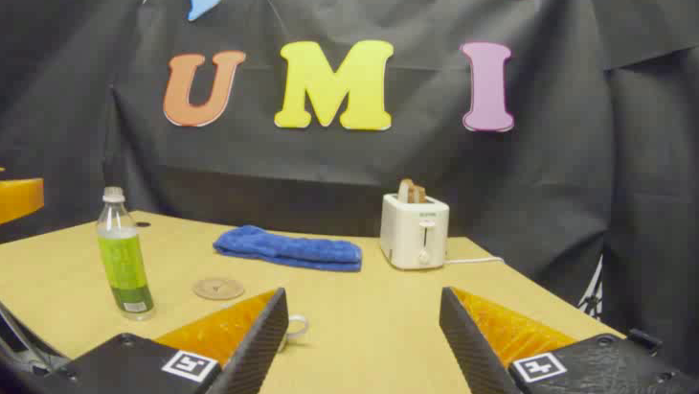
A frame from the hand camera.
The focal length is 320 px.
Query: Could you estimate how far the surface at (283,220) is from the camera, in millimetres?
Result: approx. 935 mm
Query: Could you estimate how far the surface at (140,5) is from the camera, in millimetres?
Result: approx. 900 mm
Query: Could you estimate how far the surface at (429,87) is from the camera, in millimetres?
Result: approx. 830 mm
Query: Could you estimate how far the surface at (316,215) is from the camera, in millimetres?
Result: approx. 922 mm
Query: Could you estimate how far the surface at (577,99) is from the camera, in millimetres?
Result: approx. 682 mm
